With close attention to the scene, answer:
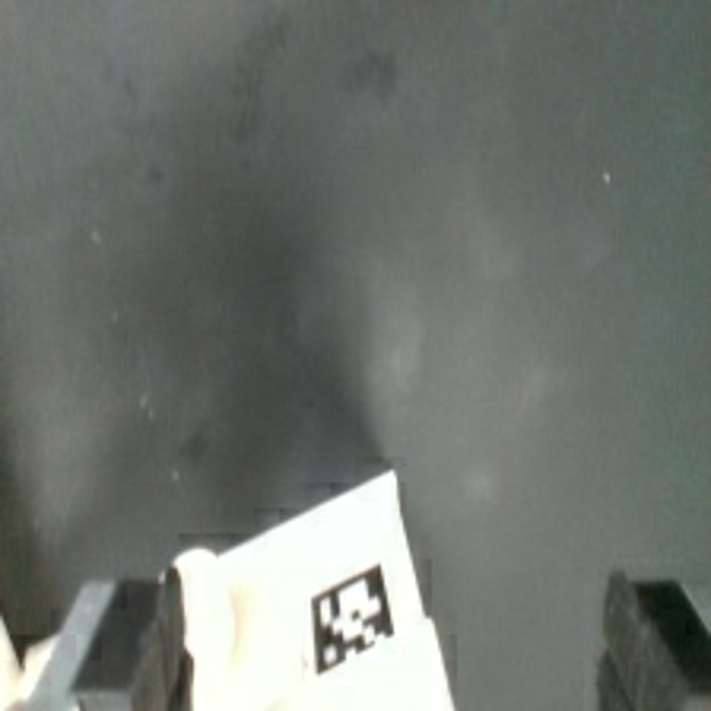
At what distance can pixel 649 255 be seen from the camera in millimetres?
155

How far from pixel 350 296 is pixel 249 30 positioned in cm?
4.7

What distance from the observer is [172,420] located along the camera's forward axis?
0.139 m

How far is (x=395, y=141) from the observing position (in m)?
0.132

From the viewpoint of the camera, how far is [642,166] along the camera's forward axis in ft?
0.484

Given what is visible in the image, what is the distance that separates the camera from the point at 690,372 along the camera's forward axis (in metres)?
0.170

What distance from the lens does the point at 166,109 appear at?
12.0cm

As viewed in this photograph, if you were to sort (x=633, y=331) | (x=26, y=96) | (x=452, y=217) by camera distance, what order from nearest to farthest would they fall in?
(x=26, y=96), (x=452, y=217), (x=633, y=331)

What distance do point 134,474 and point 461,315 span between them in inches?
3.81

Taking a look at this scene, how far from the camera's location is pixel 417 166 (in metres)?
0.135

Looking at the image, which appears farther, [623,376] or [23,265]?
[623,376]

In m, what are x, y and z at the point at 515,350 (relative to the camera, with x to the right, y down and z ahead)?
(0.048, 0.000, 0.155)

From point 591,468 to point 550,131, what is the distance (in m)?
0.070

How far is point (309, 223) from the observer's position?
13.3 cm

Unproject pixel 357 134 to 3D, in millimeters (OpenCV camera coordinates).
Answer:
(-1, -31, 130)

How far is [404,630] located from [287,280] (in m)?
0.059

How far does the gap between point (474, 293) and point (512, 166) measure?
0.023 metres

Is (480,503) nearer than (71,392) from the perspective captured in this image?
No

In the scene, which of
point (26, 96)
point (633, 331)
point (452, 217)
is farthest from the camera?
point (633, 331)

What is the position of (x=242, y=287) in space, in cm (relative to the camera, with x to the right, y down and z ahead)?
(-3.1, -0.9, 13.4)

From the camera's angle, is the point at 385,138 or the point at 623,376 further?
the point at 623,376

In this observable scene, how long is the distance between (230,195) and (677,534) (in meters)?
0.174

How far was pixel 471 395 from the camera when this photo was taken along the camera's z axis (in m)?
0.155
